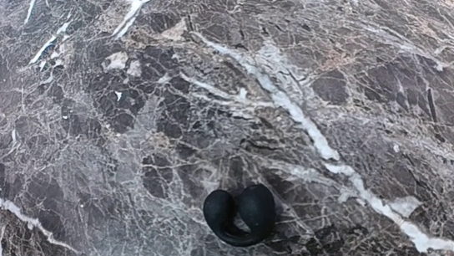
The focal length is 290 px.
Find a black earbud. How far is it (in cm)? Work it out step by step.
Position in the image: (253, 205)
Endpoints: (207, 221), (275, 211)
Size in the image = √((275 − 207)² + (221 − 211)²) = 69 px
Actual size ≈ 2.5 cm
Depth = focal length × actual size ÷ size in the image = 290 × 2.5 ÷ 69 = 10.5 cm
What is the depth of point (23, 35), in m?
0.16
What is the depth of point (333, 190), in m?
0.11
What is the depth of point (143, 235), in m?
0.11
